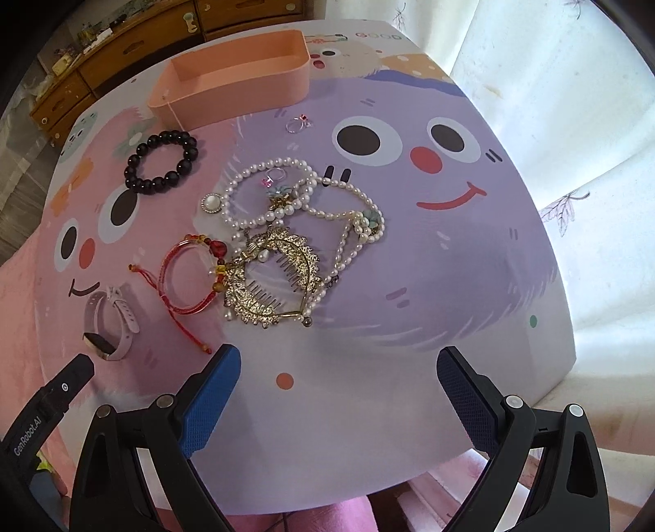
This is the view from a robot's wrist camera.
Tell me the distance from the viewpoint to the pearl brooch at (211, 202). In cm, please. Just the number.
20.2

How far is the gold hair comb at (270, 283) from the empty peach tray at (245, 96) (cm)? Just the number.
20.0

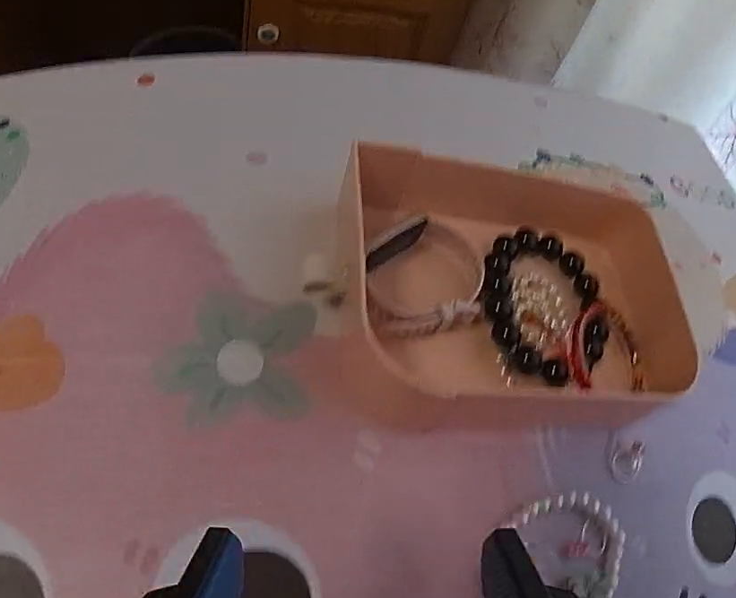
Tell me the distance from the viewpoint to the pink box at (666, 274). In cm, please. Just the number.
30.5

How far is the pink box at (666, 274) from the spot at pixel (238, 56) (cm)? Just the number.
35.0

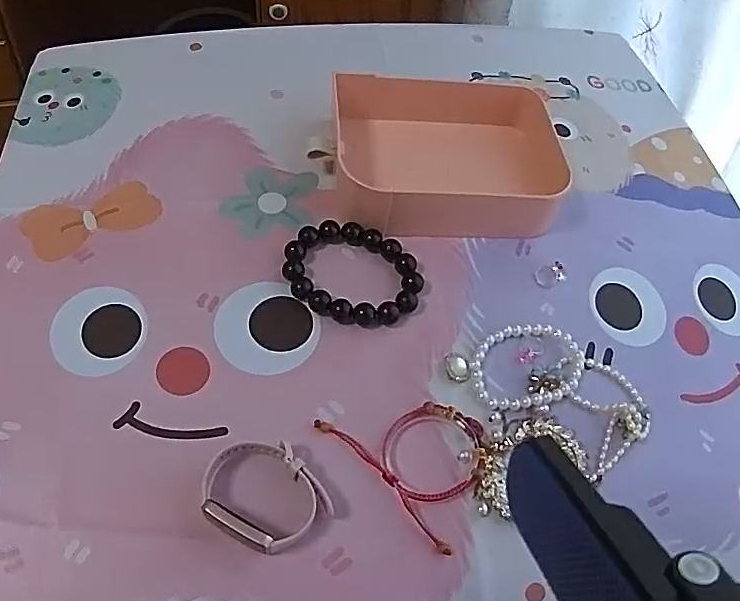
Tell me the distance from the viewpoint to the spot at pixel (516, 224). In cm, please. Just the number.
49.5

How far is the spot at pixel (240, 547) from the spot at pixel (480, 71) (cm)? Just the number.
53.0

